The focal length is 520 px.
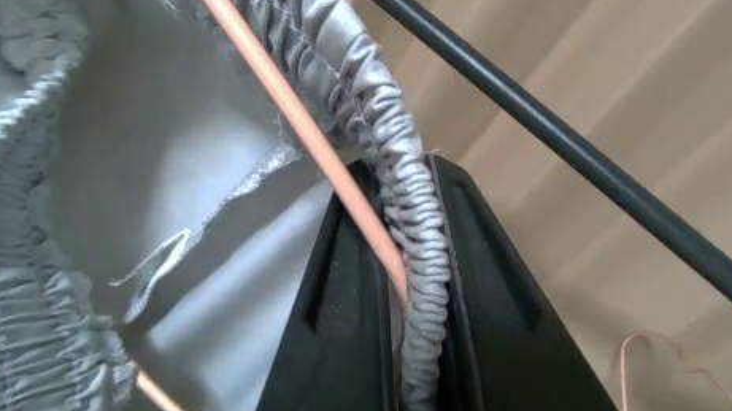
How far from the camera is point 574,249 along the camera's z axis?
68.8cm

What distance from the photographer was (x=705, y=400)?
2.309 feet

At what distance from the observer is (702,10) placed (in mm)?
514

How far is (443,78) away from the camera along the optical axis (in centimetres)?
68.3

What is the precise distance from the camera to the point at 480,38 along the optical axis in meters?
0.636

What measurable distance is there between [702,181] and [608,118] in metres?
0.125

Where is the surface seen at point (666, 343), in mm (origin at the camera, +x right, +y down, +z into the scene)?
(410, 189, 705)

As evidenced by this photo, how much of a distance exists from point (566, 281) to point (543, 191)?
0.135m

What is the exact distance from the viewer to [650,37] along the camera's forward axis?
1.807 ft

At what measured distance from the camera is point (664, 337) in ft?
2.307

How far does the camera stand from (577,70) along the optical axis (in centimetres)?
61.5

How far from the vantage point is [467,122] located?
702 millimetres

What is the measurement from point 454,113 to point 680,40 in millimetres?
272

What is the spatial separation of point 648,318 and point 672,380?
3.82 inches

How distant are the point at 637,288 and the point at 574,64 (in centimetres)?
30.1

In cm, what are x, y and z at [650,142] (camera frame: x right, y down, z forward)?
(32.9, -7.4, 59.4)

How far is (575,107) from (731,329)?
35.4cm

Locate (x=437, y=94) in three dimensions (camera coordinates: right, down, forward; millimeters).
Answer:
(96, -150, 692)
